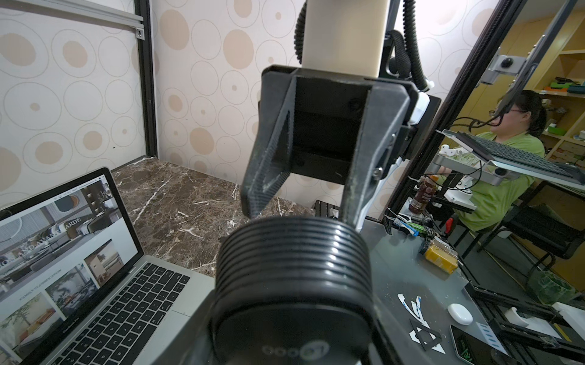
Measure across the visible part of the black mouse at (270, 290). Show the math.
Physical span ≈ 5.1 cm
Opposite edges: (214, 290), (372, 290)
Span in pixels = 372 - 214 = 158 px
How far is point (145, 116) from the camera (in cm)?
79.3
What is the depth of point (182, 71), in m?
0.734
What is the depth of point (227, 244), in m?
0.071
